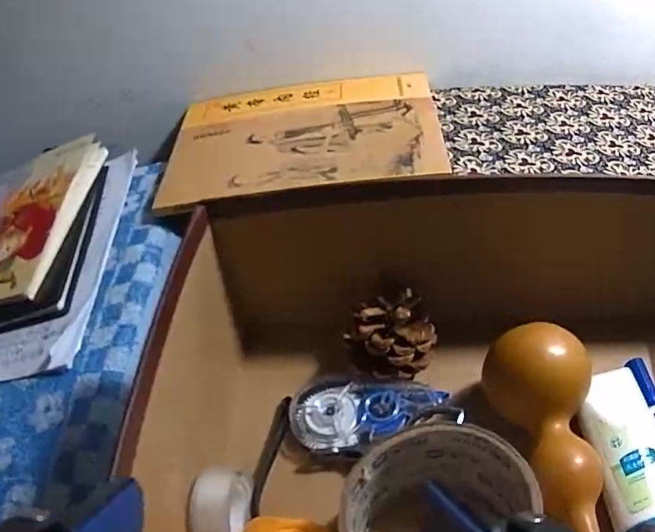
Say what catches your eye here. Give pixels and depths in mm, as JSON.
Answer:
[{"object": "correction tape dispenser", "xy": [358, 413], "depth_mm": 305}, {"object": "pine cone", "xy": [389, 334], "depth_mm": 314}, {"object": "small white roll", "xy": [220, 506], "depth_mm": 249}]

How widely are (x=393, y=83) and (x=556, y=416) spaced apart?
404 mm

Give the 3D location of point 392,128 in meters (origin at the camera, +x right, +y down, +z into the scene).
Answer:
(0.058, -0.123, 0.509)

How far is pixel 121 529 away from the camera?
0.112 m

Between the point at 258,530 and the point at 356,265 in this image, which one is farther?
the point at 356,265

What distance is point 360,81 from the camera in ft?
1.905

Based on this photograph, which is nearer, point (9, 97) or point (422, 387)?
point (422, 387)

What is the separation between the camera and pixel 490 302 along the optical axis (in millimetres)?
332

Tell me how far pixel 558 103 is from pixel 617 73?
9.5cm

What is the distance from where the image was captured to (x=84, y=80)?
0.577 metres

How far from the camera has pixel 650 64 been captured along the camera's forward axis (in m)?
0.539

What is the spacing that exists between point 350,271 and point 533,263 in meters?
0.103

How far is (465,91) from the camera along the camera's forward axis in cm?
57.5

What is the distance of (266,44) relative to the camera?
56.4 cm

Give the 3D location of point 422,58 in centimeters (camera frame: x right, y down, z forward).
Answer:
(9.8, -21.4, 56.7)

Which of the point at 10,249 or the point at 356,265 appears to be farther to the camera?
the point at 10,249

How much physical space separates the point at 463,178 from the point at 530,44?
0.352m

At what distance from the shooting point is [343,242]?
312 millimetres
